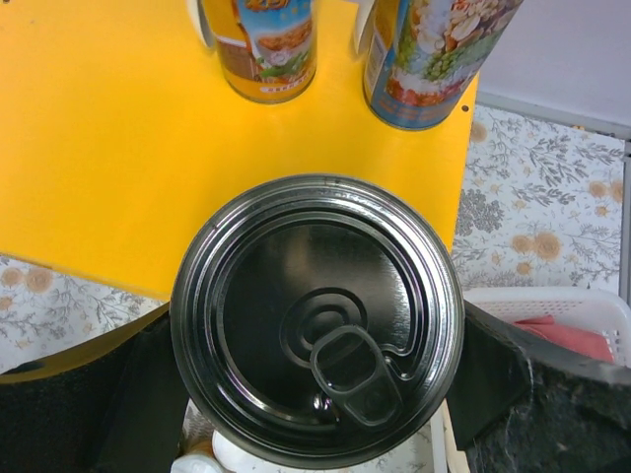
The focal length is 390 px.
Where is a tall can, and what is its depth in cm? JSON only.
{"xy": [266, 36], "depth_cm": 20.3}
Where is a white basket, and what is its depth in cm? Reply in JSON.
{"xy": [596, 310], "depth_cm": 49.8}
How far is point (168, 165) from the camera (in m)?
0.25
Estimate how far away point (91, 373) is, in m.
0.07
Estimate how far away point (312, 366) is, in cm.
11.0
